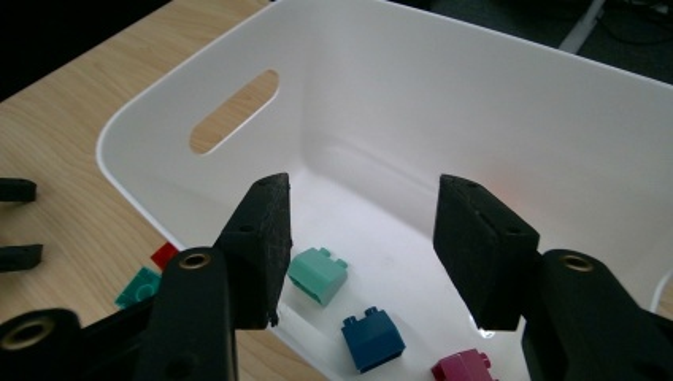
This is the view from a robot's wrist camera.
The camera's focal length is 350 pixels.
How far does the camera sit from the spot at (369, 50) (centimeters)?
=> Its depth is about 24.0 centimeters.
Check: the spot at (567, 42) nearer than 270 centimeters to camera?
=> Yes
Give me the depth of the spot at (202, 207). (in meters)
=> Roughly 0.241 meters.
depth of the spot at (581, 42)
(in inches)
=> 52.7 inches.
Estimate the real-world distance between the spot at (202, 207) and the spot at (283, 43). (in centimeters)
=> It comes to 12.7 centimeters.
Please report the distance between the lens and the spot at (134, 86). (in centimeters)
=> That's 42.8 centimeters.
